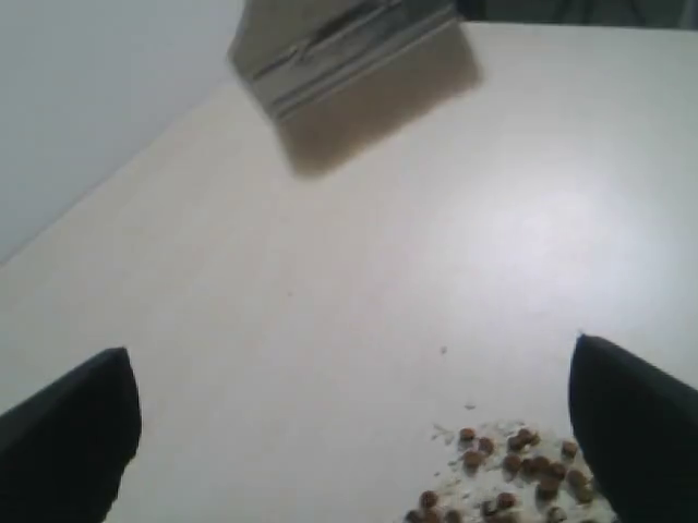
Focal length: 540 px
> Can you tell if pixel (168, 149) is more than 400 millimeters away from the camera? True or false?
true
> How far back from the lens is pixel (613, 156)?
47.4 centimeters
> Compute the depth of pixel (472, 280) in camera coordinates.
37.1 centimeters
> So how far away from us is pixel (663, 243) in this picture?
38.4 centimeters
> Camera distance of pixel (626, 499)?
10.0 centimeters
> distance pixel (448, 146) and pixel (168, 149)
27.5 centimeters
